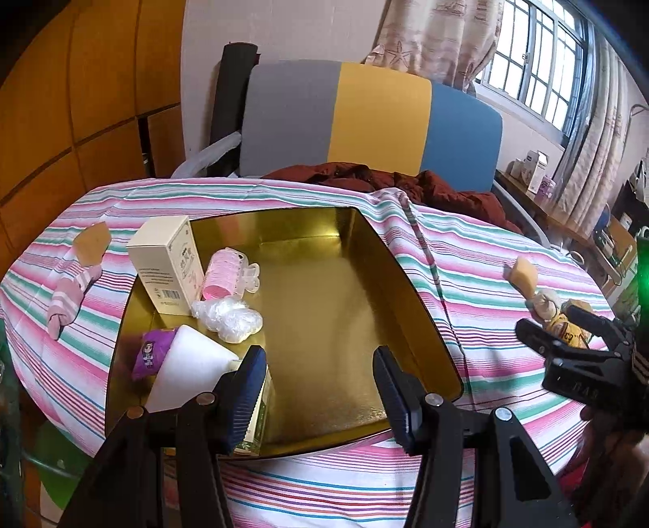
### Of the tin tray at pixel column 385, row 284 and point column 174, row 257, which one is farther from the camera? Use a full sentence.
Of point column 174, row 257 and the tin tray at pixel column 385, row 284, the camera is farther from the tin tray at pixel column 385, row 284.

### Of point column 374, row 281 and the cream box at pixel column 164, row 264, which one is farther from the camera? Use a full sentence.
Of the cream box at pixel column 164, row 264 and point column 374, row 281, the camera is farther from point column 374, row 281.

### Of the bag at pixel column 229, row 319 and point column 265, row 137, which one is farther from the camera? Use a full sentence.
Of point column 265, row 137 and the bag at pixel column 229, row 319, the camera is farther from point column 265, row 137.

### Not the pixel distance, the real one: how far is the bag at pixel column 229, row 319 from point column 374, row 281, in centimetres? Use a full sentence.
The bag at pixel column 229, row 319 and point column 374, row 281 are 17.3 centimetres apart.

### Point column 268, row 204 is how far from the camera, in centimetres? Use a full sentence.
The camera is separated from point column 268, row 204 by 41.8 centimetres.

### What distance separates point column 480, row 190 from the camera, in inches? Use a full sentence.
From where the picture was taken, point column 480, row 190 is about 34.7 inches away.

